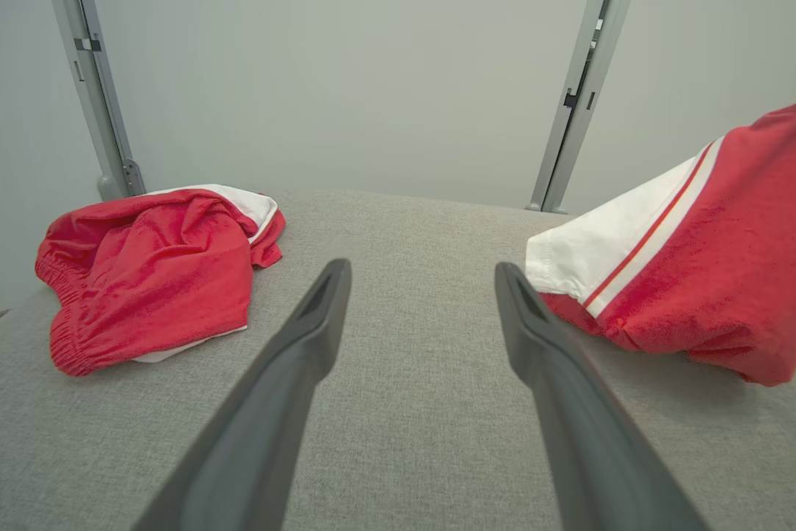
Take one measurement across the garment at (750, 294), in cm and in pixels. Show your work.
Actual size ≈ 15.3 cm
Opposite edges: (681, 163), (793, 374)
Apparent size = √((793 − 681)² + (374 − 163)²) = 239 px
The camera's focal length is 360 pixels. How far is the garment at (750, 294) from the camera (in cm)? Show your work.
Depth = focal length × actual size ÷ apparent size = 360 × 15.3 ÷ 239 = 23.0 cm
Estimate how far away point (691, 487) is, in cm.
19.8
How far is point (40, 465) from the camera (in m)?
0.175
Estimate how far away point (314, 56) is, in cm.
72.0
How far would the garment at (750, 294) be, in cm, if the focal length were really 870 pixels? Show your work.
Depth = focal length × actual size ÷ apparent size = 870 × 15.3 ÷ 239 = 55.7 cm
